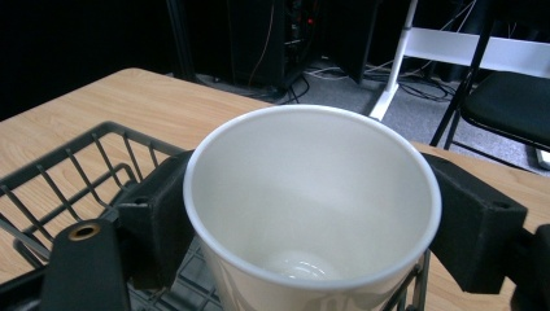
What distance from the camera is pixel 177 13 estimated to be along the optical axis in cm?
131.1

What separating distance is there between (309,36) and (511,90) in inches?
49.09

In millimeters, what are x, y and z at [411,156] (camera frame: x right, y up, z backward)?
(41, 0, -84)

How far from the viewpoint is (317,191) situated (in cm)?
12.7

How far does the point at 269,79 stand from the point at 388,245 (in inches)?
59.41

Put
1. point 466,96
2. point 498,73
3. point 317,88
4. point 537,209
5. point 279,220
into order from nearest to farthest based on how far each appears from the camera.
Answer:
point 279,220, point 537,209, point 466,96, point 498,73, point 317,88

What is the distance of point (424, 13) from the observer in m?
1.56

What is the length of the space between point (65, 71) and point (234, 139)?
1307 mm

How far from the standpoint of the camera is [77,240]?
0.06 metres

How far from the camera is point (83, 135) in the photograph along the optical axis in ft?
0.66

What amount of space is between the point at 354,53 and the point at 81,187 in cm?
153.2

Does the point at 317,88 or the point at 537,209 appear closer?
the point at 537,209

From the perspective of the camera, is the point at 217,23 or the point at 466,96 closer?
the point at 466,96

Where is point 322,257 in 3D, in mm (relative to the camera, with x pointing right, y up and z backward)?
(24, -52, -144)

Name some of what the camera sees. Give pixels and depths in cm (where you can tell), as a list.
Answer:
- black wire basket (71, 175)
- white paper cup (311, 214): 13.5 cm

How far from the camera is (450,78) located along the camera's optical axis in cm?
174.6

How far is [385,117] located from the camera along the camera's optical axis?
4.926 ft

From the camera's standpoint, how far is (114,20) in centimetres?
117.9
